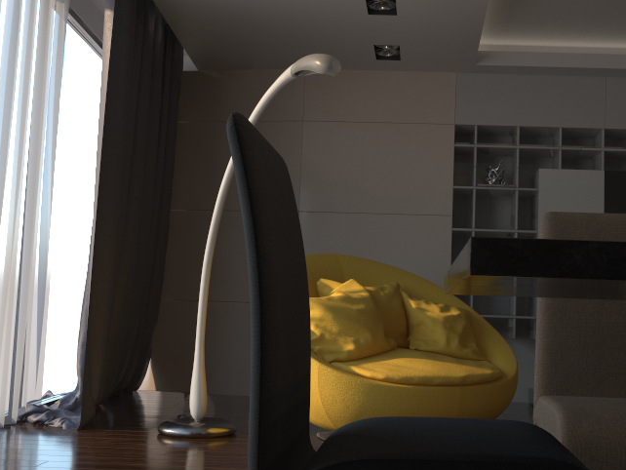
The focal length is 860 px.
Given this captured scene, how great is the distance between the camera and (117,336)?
5608 mm

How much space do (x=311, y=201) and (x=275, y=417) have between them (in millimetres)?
5323

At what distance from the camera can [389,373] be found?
408 centimetres

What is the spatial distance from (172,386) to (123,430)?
2.03 metres

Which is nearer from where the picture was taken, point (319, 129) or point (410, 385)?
point (410, 385)

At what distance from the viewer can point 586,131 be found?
6403 millimetres

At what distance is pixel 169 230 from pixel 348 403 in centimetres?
318

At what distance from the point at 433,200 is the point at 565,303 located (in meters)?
4.23

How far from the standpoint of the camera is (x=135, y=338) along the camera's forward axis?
6240 mm

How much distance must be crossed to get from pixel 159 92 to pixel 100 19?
0.69 meters

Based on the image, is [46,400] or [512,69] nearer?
[46,400]

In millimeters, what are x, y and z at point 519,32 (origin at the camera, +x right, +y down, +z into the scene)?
(1477, -1451, 6017)

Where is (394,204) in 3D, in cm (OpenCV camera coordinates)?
(62, -23, 643)

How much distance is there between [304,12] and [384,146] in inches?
57.7

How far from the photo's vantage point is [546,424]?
6.27ft

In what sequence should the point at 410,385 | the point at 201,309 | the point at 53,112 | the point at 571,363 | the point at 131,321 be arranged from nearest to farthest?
the point at 571,363
the point at 410,385
the point at 201,309
the point at 53,112
the point at 131,321

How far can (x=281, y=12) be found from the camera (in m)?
5.38

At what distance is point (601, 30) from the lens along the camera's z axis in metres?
5.86

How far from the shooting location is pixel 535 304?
6283 mm

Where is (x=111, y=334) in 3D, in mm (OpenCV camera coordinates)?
(-1260, 629, 5579)

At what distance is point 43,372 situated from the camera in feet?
17.1

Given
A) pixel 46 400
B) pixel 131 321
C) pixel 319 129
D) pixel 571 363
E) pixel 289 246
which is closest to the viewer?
pixel 289 246

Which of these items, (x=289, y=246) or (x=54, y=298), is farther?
(x=54, y=298)
